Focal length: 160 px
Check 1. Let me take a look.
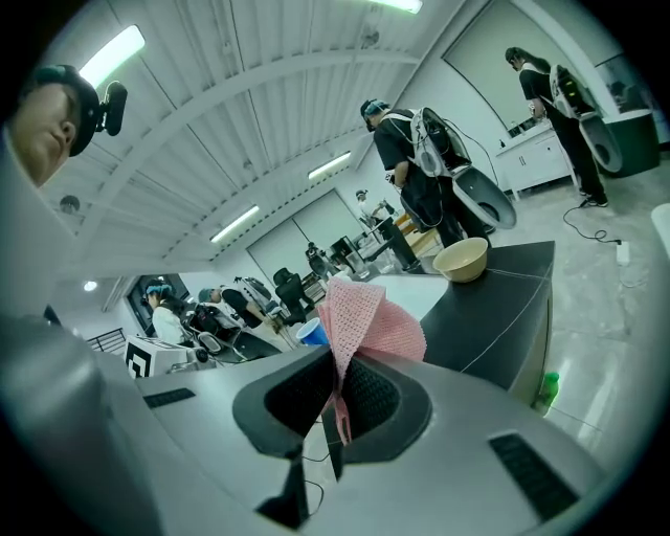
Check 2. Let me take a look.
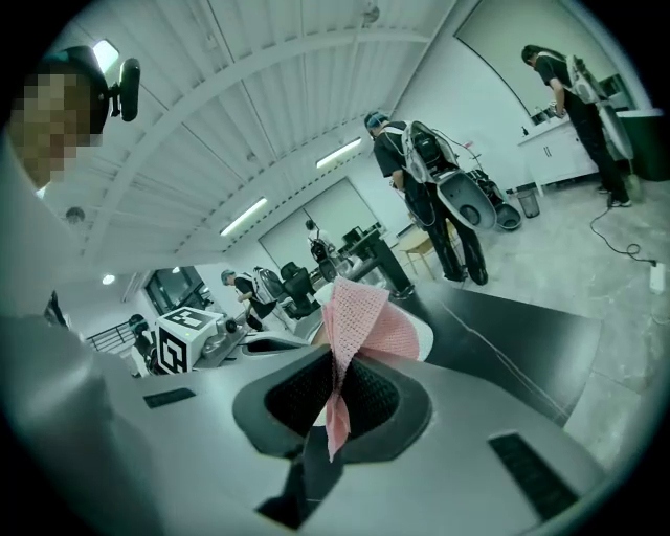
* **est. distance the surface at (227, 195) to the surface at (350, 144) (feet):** 9.0
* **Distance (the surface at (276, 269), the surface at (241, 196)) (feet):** 7.7
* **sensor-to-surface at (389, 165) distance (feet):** 3.3
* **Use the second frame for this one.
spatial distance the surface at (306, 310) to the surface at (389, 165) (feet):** 7.2
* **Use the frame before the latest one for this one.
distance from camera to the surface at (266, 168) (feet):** 8.5
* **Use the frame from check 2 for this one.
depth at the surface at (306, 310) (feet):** 7.9
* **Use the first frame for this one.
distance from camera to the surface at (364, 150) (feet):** 13.4
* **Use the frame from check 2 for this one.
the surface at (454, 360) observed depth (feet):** 0.6
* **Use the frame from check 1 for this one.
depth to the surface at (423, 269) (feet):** 1.5
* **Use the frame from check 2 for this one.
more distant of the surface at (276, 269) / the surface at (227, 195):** surface at (276, 269)
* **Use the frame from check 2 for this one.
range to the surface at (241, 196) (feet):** 8.9
